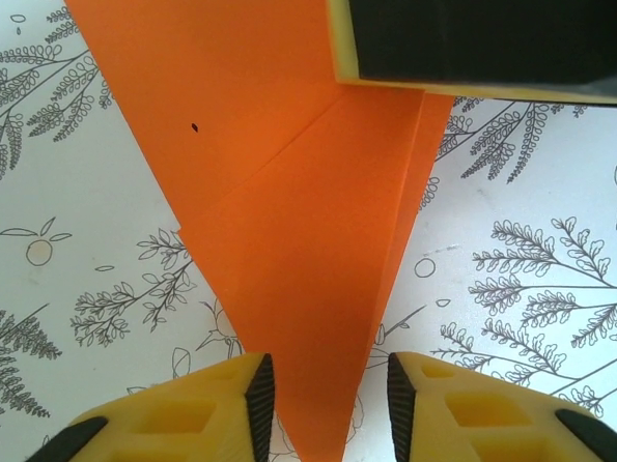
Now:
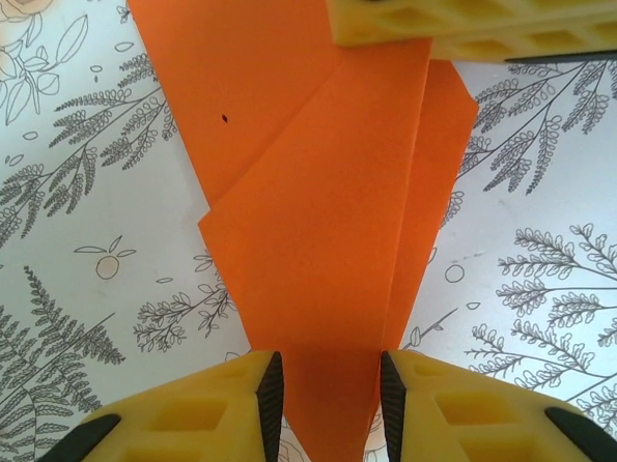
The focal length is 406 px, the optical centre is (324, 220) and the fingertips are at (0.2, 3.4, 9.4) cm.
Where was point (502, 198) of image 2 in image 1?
[481, 186]
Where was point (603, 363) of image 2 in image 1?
[574, 364]
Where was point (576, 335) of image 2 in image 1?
[549, 335]
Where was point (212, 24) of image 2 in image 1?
out of view
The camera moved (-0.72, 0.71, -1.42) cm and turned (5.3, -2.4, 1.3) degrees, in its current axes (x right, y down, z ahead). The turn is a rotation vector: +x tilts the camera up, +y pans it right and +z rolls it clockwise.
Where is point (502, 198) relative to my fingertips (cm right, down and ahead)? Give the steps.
Match in image 1: (481, 186)
Lens distortion: small
With the camera's turn undone = (481, 186) rotated by (-5.3, 2.4, -1.3) degrees = (500, 220)
Disparity in y = 220 - 198 = 22 px
Pixels from centre = 220 - 220 = 0 px
Depth = (focal length · move down - pixels from centre · move ahead) / disparity = (406 · 0.71 - 0 · (-1.42)) / 22 = (288.26 - 0) / 22 = 288.26 / 22 = 13.1 cm
Right of the camera = (x - centre x) · depth / focal length = (502 - 324) · 13.1 / 406 = 5.7 cm
Down from the camera = (y - centre y) · depth / focal length = (198 - 220) · 13.1 / 406 = -0.7 cm
From the fingertips = (right, down, depth) - fingertips = (5.7, -0.7, 13.1) - (0.2, 3.4, 9.4) = (5.5, -4.1, 3.7) cm
If I closed now, would that point be between the fingertips? no
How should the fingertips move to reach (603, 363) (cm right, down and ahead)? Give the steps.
Match in image 1: (574, 364)
Lens distortion: small
With the camera's turn undone = (574, 364) rotated by (-5.3, 2.4, -1.3) degrees = (612, 406)
Disparity in y = 406 - 363 = 43 px
Pixels from centre = 406 - 220 = 186 px
Depth = (focal length · move down - pixels from centre · move ahead) / disparity = (406 · 0.71 - 186 · (-1.42)) / 43 = (288.26 - (-264.12)) / 43 = 552.38 / 43 = 12.8 cm
Right of the camera = (x - centre x) · depth / focal length = (603 - 324) · 12.8 / 406 = 8.8 cm
Down from the camera = (y - centre y) · depth / focal length = (363 - 220) · 12.8 / 406 = 4.5 cm
From the fingertips = (right, down, depth) - fingertips = (8.8, 4.5, 12.8) - (0.2, 3.4, 9.4) = (8.6, 1.1, 3.4) cm
If I closed now, would that point be between the fingertips? no
